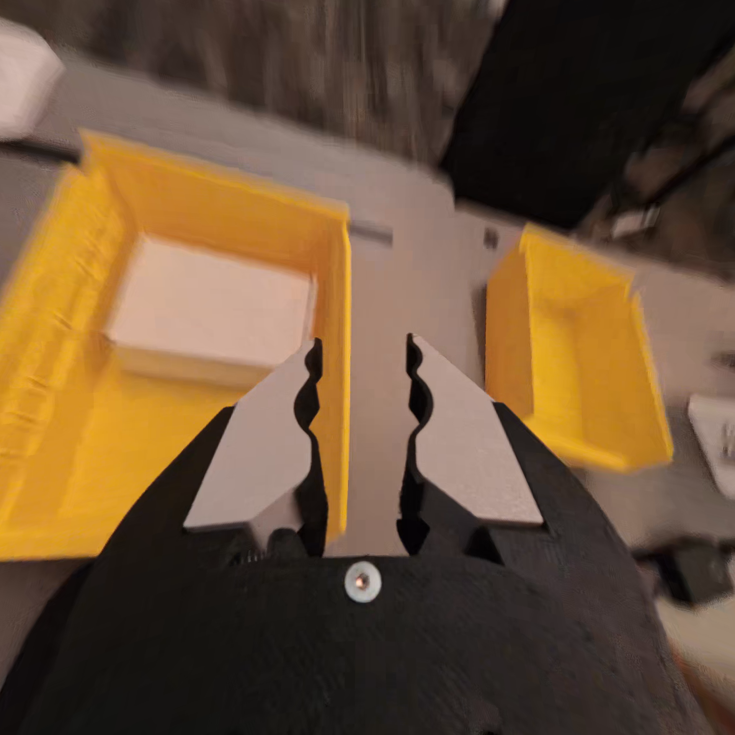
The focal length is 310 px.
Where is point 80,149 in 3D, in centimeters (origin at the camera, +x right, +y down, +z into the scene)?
(-32.0, -24.4, 34.4)

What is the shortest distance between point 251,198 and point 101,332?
0.578ft

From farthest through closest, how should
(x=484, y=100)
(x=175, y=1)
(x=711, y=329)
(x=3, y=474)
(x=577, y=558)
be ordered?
(x=175, y=1)
(x=711, y=329)
(x=484, y=100)
(x=3, y=474)
(x=577, y=558)

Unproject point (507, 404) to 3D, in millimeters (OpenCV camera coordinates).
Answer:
(177, 46, 390)

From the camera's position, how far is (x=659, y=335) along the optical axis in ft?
2.129

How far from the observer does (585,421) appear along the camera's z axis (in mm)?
486

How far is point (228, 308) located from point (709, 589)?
70.1 cm

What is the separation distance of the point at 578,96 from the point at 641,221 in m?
2.137

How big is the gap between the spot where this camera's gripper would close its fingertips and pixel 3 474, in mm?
231

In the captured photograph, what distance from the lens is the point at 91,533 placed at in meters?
0.200

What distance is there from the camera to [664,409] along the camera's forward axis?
0.570 meters

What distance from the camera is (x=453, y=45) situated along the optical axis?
237.3 centimetres

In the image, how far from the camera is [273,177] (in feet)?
1.379

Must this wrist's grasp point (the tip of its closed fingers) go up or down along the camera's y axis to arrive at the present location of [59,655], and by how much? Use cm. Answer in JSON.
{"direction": "down", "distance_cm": 5.6}

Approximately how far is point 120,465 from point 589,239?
2602 mm

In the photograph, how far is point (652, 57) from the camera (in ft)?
1.840

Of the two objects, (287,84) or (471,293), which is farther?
(287,84)

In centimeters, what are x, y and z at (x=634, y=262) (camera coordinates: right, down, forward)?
(62.6, -24.6, 72.3)

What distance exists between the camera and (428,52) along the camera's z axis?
86.66 inches

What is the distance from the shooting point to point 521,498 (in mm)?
67

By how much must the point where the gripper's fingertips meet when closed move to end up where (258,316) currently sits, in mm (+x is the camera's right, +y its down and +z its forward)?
(-99, -35, 132)

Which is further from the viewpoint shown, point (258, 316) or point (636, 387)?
point (636, 387)

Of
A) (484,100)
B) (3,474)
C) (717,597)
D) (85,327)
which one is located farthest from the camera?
(484,100)

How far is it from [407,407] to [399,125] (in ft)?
6.677

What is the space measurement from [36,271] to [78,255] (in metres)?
0.040

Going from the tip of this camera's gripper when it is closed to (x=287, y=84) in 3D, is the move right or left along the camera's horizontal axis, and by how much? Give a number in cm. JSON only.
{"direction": "left", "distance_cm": 41.4}

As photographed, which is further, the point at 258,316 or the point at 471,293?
the point at 471,293
